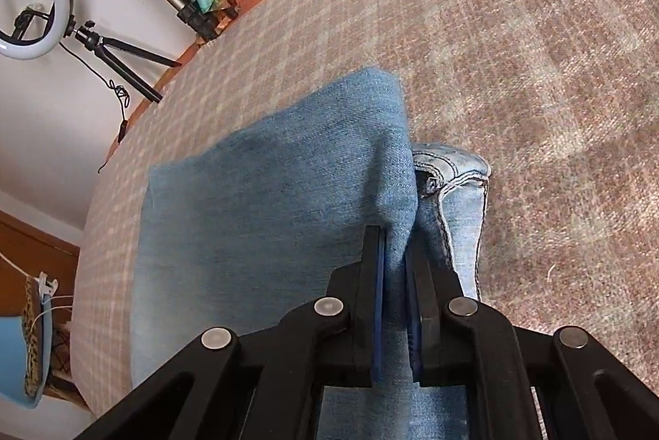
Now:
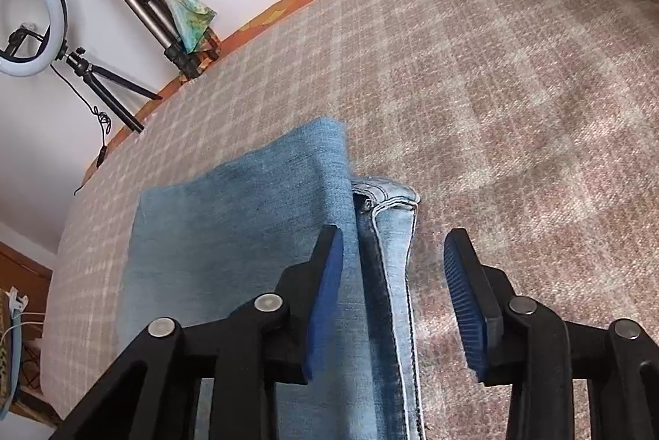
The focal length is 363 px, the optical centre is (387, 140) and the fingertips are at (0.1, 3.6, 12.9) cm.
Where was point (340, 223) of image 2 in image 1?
[395, 211]
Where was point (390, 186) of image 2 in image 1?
[459, 157]
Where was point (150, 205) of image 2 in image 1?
[159, 185]
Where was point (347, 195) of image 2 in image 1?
[406, 172]
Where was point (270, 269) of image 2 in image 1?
[304, 269]
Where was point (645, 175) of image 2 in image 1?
out of view
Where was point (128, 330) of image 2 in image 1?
[145, 327]
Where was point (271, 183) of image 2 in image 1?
[299, 157]
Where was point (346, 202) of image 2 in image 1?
[404, 182]
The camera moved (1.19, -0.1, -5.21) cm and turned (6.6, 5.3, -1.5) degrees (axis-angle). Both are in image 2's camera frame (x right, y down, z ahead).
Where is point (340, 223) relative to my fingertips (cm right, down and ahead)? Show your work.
Match in image 1: (395, 211)
Lens distortion: small
With the camera's turn undone = (395, 211) rotated by (-6.6, -5.3, 1.5) degrees = (359, 256)
Parallax in y = 256 − 223 = 33 px
Pixels from centre = 256 − 140 = 116 px
Depth = (focal length × move down − pixels from centre × move ahead) / parallax = (363 × (-0.1) − 116 × (-5.21)) / 33 = (-36.3 − (-604.36)) / 33 = 568.06 / 33 = 17.2 cm
Right of the camera = (x − centre x) × depth / focal length = (340 − 387) × 17.2 / 363 = -2.2 cm
Down from the camera = (y − centre y) × depth / focal length = (223 − 140) × 17.2 / 363 = 3.9 cm
From the fingertips = (right, down, depth) − fingertips = (-2.2, 3.9, 17.2) − (0.1, 3.6, 12.9) = (-2.3, 0.3, 4.3) cm
Between the fingers? no
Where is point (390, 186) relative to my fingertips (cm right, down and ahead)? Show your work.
Match in image 1: (459, 157)
Lens distortion: small
With the camera's turn undone = (459, 157) rotated by (-6.6, -5.3, 1.5) degrees = (424, 200)
Parallax in x = 424 − 390 = 34 px
Pixels from centre = 424 − 387 = 37 px
Depth = (focal length × move right − pixels from centre × move ahead) / parallax = (363 × 1.19 − 37 × (-5.21)) / 34 = (431.97 − (-192.77)) / 34 = 624.74 / 34 = 18.4 cm
Right of the camera = (x − centre x) × depth / focal length = (390 − 387) × 18.4 / 363 = 0.2 cm
Down from the camera = (y − centre y) × depth / focal length = (186 − 140) × 18.4 / 363 = 2.3 cm
From the fingertips = (right, down, depth) − fingertips = (0.2, 2.3, 18.4) − (0.1, 3.6, 12.9) = (0.1, -1.3, 5.5) cm
Between the fingers? no
